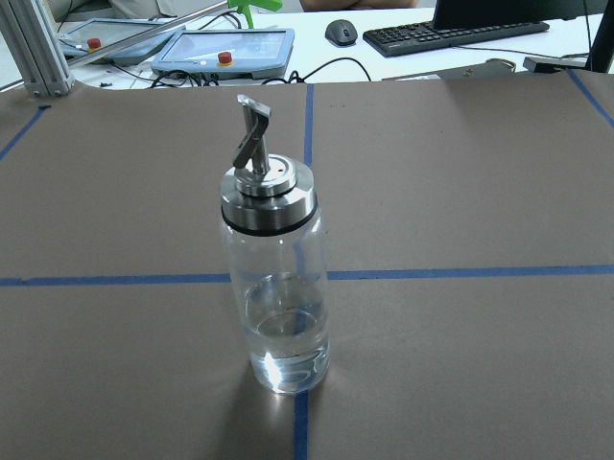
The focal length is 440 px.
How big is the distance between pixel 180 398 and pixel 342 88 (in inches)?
20.30

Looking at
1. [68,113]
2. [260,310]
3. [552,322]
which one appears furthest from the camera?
[68,113]

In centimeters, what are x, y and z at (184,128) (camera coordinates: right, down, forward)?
(-16.9, -13.6, 60.6)

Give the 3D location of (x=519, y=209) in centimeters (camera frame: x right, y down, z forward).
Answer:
(22.0, -2.0, 46.2)

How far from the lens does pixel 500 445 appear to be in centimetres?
28.9

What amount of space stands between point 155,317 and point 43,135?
384mm

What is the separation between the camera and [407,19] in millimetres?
1185

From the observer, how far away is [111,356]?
13.70 inches

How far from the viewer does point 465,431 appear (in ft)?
0.974

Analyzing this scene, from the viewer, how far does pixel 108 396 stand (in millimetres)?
324

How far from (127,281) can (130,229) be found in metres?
0.073

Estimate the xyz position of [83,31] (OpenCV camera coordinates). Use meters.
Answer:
(-0.575, -0.507, 1.135)

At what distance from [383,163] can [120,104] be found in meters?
0.408

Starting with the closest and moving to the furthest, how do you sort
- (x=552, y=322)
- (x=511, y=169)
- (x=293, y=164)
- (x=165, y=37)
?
1. (x=293, y=164)
2. (x=552, y=322)
3. (x=511, y=169)
4. (x=165, y=37)

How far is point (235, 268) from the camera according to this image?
251 mm

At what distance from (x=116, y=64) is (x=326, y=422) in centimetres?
98.6

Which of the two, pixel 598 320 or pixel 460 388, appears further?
pixel 598 320

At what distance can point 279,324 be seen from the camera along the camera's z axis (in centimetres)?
26.7

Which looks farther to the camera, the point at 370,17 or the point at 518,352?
the point at 370,17

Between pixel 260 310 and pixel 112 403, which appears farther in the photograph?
pixel 112 403

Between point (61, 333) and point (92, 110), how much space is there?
15.92 inches

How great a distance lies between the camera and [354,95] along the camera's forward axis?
66.2 centimetres

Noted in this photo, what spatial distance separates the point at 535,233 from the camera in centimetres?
43.4
